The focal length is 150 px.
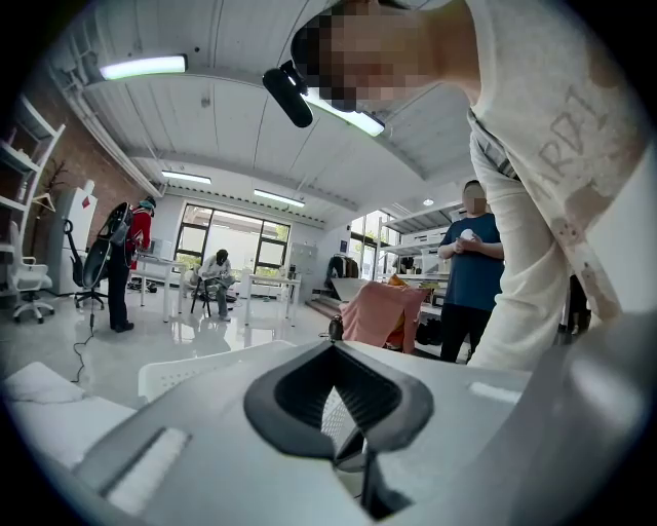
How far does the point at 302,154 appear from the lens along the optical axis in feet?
7.667

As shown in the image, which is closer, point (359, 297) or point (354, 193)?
point (359, 297)

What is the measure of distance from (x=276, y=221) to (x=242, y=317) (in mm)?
3600

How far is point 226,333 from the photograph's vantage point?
1652 mm

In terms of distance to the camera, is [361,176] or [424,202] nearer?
[361,176]

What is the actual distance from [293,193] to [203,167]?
2107 millimetres

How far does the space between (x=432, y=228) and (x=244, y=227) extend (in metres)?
5.050

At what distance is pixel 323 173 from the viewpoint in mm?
2824

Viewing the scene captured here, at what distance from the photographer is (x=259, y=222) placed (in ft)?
15.756

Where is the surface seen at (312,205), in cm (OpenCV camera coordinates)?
(-53.3, -172.8, 444.1)

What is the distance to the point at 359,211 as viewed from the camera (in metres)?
3.953

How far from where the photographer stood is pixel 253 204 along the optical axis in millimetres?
4442

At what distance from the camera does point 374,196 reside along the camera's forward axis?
3.457m

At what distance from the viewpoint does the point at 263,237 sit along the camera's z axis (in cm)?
490.4

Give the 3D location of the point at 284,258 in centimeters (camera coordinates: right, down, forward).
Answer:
(-159.3, -19.6, 529.5)

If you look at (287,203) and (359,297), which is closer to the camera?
(359,297)

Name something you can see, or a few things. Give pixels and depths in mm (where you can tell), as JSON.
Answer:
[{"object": "pink cloth", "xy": [381, 312], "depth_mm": 1090}, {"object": "basket", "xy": [205, 365]}]

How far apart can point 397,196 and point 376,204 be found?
640 mm
